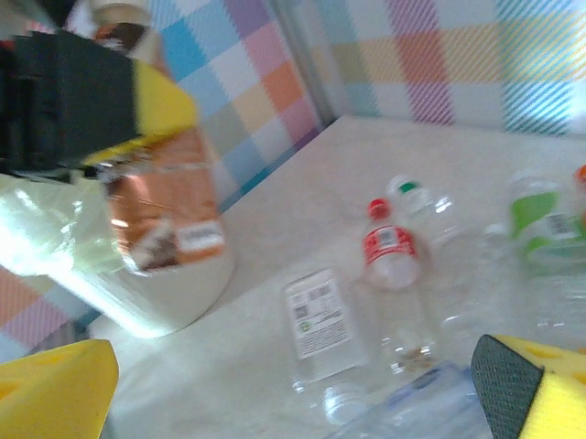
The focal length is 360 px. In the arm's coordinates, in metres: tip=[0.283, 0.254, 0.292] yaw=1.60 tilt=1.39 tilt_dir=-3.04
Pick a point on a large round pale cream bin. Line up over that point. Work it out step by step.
Large round pale cream bin: pixel (174, 297)
Where the gripper would land: below the picture
Offset right in the picture ≈ -0.269 m
Offset up in the picture ≈ 0.281 m
Picture right, in the arm's axes = (cos(yaw), sin(yaw)) = (cos(1.60), sin(1.60)) = (-0.029, 1.000)
Picture up, in the arm's axes = (-sin(yaw), cos(yaw)) = (-1.000, -0.029)
Move = offset right × picture right + offset up × picture up = -0.269 × (-0.029, 1.000) + 0.281 × (-1.000, -0.029) = (-0.273, -0.277) m
New position = tip + move = (0.283, 0.254) + (-0.273, -0.277) = (0.010, -0.023) m
Length of the move = √((-0.273)² + (-0.277)²) = 0.389 m
Lined up to begin with (within 0.02 m)? 0.389 ≥ 0.02, so no
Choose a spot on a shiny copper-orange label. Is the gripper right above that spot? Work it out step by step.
Shiny copper-orange label: pixel (165, 206)
Where the gripper would land: below the picture
Offset right in the picture ≈ -0.072 m
Offset up in the picture ≈ 0.105 m
Picture right, in the arm's axes = (cos(yaw), sin(yaw)) = (cos(1.60), sin(1.60)) = (-0.029, 1.000)
Picture up, in the arm's axes = (-sin(yaw), cos(yaw)) = (-1.000, -0.029)
Move = offset right × picture right + offset up × picture up = -0.072 × (-0.029, 1.000) + 0.105 × (-1.000, -0.029) = (-0.103, -0.075) m
New position = tip + move = (0.283, 0.254) + (-0.103, -0.075) = (0.180, 0.179) m
Length of the move = √((-0.103)² + (-0.075)²) = 0.127 m
Lined up (within 0.02 m)? 0.127 ≥ 0.02, so no
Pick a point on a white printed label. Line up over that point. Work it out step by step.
White printed label: pixel (319, 320)
Where the gripper would land: below the picture
Offset right in the picture ≈ -0.066 m
Offset up in the picture ≈ 0.192 m
Picture right, in the arm's axes = (cos(yaw), sin(yaw)) = (cos(1.60), sin(1.60)) = (-0.029, 1.000)
Picture up, in the arm's axes = (-sin(yaw), cos(yaw)) = (-1.000, -0.029)
Move = offset right × picture right + offset up × picture up = -0.066 × (-0.029, 1.000) + 0.192 × (-1.000, -0.029) = (-0.190, -0.072) m
New position = tip + move = (0.283, 0.254) + (-0.190, -0.072) = (0.093, 0.182) m
Length of the move = √((-0.190)² + (-0.072)²) = 0.203 m
Lined up to begin with (within 0.02 m)? 0.203 ≥ 0.02, so no
